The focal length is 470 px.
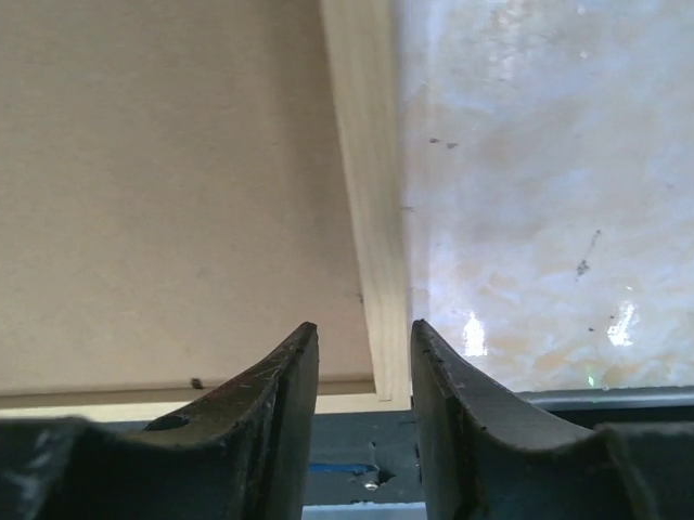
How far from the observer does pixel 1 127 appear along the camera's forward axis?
140 millimetres

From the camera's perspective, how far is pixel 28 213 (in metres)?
0.16

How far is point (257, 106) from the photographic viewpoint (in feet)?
0.44

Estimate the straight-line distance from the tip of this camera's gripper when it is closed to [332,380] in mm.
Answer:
78

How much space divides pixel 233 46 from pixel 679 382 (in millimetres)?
247

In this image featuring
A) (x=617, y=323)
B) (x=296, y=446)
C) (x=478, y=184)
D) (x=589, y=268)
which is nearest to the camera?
(x=296, y=446)

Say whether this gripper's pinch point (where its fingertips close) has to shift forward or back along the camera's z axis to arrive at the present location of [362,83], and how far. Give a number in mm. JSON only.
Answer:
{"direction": "back", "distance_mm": 27}

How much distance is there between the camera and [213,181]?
0.15m

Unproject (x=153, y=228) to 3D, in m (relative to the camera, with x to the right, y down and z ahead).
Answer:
(-0.065, -0.011, 0.163)

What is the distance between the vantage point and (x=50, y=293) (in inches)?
7.36

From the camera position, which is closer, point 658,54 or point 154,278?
point 658,54

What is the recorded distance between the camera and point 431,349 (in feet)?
0.37

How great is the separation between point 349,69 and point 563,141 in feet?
0.23

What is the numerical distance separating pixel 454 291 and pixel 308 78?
0.10 meters

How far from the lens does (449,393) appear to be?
3.35 inches

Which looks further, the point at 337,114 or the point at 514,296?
the point at 514,296

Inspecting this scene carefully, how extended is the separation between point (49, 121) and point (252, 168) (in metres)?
0.06

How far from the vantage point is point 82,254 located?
17.2 cm

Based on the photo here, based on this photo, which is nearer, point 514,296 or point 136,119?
point 136,119

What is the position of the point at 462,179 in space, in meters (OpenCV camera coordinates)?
(0.038, -0.026, 0.150)

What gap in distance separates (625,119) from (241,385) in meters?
0.13

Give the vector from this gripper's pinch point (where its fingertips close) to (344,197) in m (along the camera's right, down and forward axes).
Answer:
(-0.006, -0.042, 0.008)

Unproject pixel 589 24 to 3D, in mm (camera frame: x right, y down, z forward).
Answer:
(63, -61, 117)

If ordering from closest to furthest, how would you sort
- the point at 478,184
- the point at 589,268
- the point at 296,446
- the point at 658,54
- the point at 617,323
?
the point at 296,446 < the point at 658,54 < the point at 478,184 < the point at 589,268 < the point at 617,323

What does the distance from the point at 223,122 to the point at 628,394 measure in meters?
0.23

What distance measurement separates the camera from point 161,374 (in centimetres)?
22.1

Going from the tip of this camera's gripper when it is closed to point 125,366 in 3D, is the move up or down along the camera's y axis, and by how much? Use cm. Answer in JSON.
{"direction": "down", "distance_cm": 2.7}
